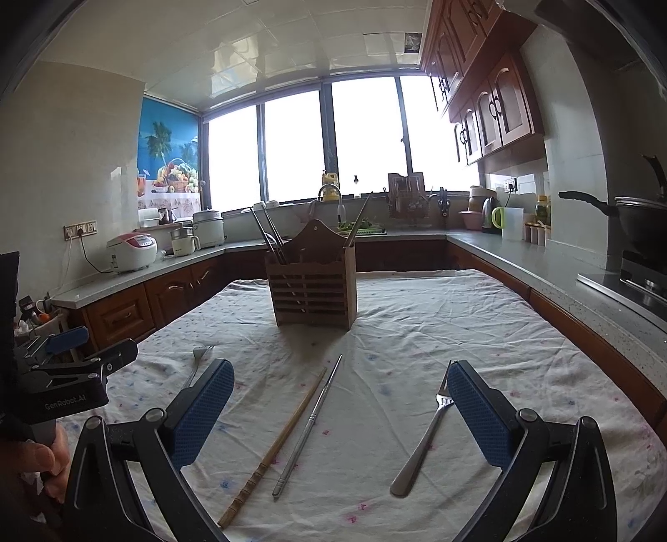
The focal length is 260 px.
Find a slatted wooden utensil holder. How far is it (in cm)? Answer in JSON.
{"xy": [313, 290], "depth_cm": 42.9}
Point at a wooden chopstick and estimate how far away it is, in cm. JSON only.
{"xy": [246, 492], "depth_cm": 14.2}
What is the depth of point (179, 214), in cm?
194.8
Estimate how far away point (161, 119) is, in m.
1.498
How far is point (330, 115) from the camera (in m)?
1.942
